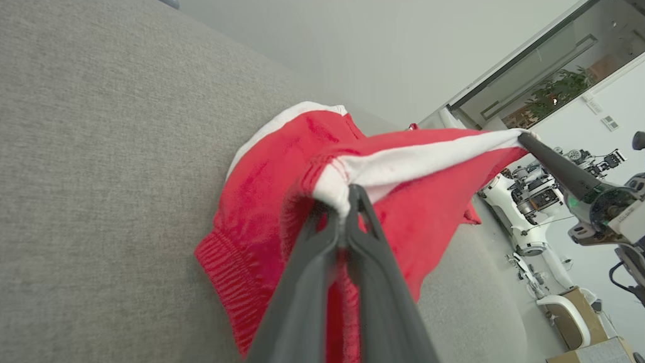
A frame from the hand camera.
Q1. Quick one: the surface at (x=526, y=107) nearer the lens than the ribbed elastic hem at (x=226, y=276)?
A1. no

